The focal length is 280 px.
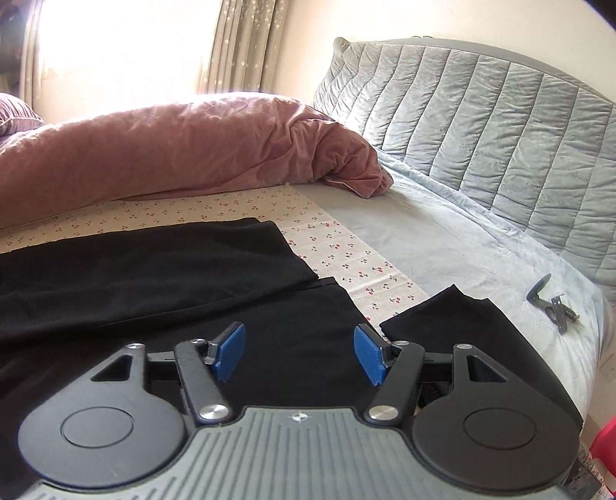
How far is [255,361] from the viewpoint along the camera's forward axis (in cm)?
26.2

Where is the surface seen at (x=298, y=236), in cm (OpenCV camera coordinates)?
(-0.1, -4.7, 49.1)

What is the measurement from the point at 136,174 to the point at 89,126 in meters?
0.14

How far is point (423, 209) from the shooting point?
75.5cm

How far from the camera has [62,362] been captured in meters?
0.20

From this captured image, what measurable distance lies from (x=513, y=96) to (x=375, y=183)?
600mm

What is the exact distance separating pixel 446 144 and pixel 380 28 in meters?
0.89

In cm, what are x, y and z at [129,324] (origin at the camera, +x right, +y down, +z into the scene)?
(-17.4, 6.3, 25.2)

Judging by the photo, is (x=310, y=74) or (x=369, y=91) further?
(x=310, y=74)

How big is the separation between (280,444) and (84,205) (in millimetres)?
577

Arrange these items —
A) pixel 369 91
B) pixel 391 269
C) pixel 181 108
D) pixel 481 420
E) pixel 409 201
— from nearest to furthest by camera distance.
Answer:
pixel 481 420, pixel 391 269, pixel 181 108, pixel 409 201, pixel 369 91

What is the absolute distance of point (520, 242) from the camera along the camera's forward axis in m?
0.63

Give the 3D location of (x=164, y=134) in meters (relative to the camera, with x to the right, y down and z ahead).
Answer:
(-0.267, -0.257, 0.482)

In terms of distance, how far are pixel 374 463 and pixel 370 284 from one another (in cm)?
38.2

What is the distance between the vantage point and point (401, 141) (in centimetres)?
100.1

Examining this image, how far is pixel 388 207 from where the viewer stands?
0.70 m

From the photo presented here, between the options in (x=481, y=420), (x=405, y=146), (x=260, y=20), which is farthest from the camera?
(x=260, y=20)

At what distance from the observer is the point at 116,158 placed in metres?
0.43

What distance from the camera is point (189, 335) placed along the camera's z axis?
0.885 ft

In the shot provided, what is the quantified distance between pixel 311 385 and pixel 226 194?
474 millimetres

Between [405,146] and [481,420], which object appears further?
[405,146]

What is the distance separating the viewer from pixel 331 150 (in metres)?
0.71

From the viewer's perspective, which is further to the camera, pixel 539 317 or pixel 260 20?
pixel 260 20
